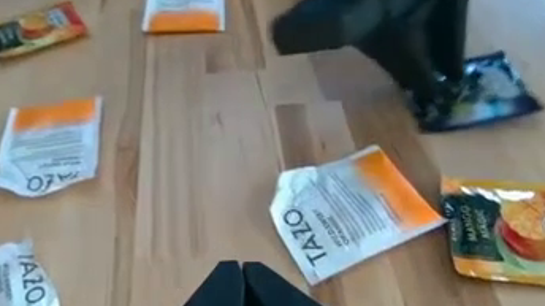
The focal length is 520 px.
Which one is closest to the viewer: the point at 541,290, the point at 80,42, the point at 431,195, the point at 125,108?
the point at 541,290

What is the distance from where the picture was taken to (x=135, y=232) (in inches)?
10.66

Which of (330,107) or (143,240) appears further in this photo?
(330,107)

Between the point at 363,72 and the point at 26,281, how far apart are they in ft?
0.846

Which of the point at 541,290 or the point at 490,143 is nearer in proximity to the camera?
the point at 541,290

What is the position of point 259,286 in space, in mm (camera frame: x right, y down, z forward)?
(-3, 24, 90)

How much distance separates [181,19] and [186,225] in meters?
0.205

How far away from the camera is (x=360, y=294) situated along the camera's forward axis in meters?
0.251

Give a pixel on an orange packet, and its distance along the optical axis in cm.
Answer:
(522,237), 27.4 cm

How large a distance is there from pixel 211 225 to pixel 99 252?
0.062 m

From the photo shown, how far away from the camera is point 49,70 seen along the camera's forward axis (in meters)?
0.370

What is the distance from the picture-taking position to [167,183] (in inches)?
11.69

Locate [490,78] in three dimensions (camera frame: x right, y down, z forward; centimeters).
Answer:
(14.1, -4.8, 36.7)

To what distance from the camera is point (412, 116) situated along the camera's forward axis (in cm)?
34.3

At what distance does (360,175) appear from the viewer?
11.91 inches

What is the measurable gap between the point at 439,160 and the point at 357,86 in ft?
0.262

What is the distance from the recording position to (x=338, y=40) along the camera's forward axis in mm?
279

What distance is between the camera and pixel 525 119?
344mm
